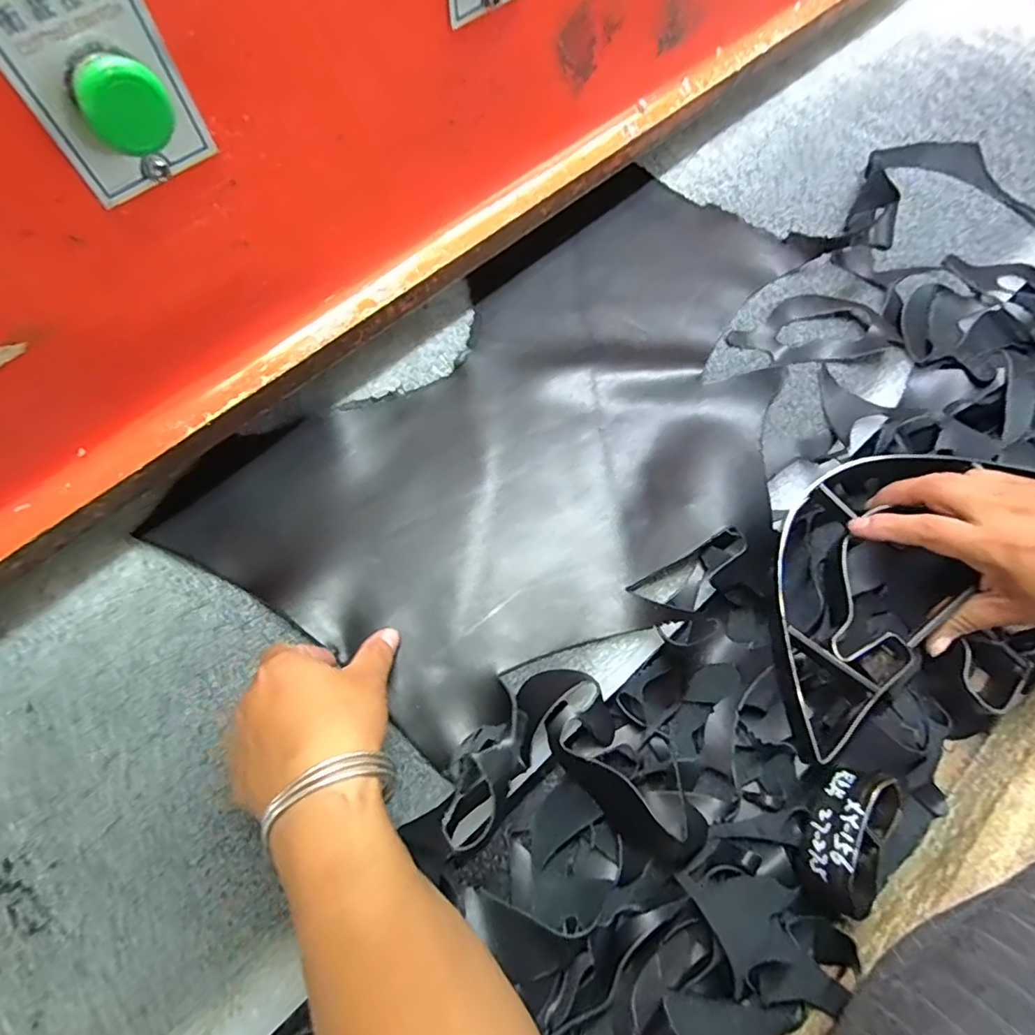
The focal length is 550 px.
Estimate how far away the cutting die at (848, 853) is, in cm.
32.5
